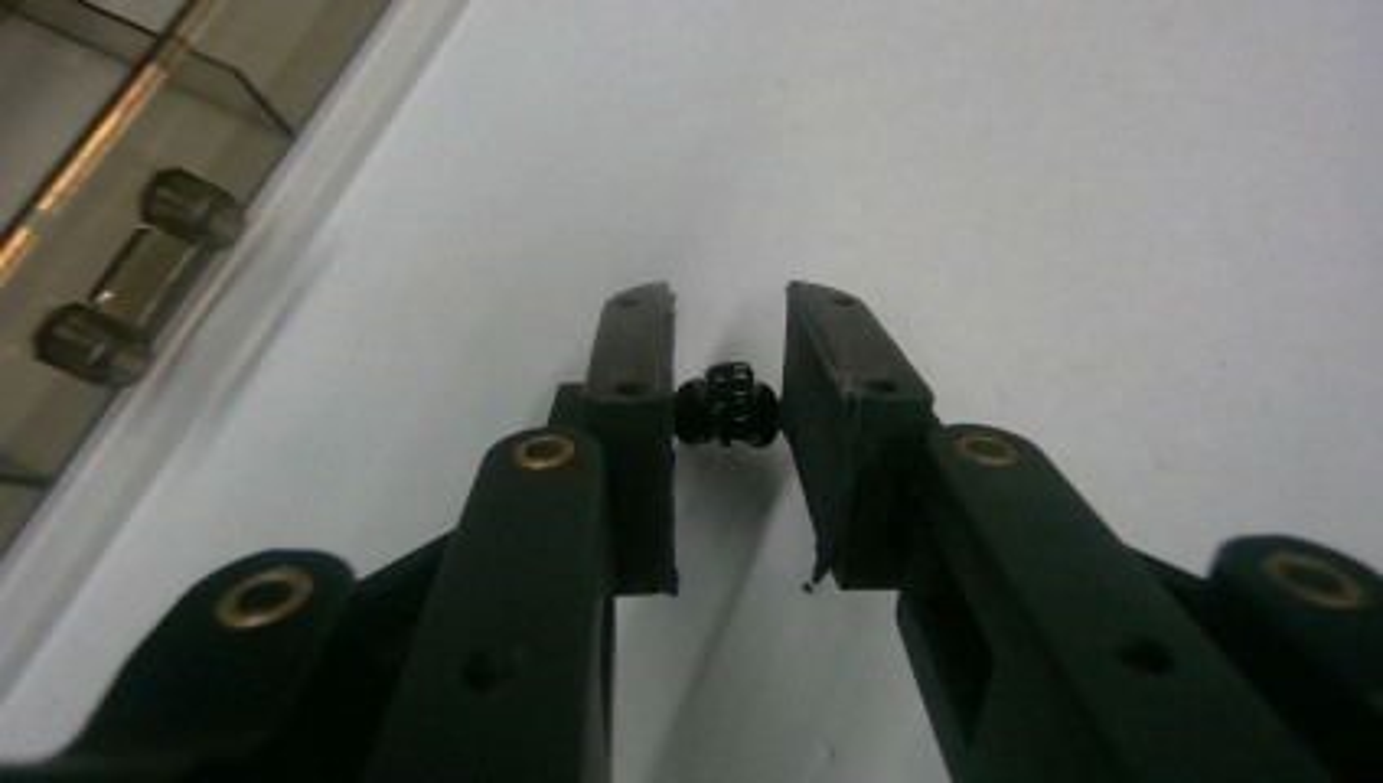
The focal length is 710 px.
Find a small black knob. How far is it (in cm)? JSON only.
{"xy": [722, 406], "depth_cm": 10.0}
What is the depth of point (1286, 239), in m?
0.127
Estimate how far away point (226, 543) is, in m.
0.113
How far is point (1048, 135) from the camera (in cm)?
13.2
